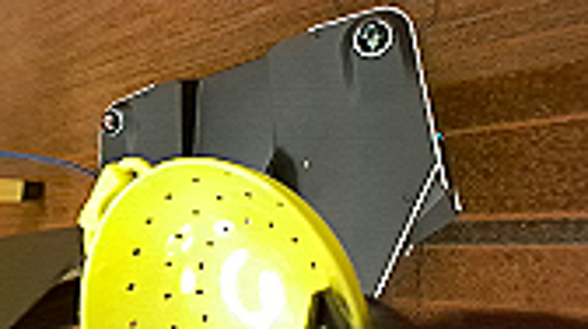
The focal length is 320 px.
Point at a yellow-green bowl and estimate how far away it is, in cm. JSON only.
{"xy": [211, 253], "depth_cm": 15.4}
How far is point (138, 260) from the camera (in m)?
0.142
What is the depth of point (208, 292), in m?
0.148
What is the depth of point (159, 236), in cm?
14.7
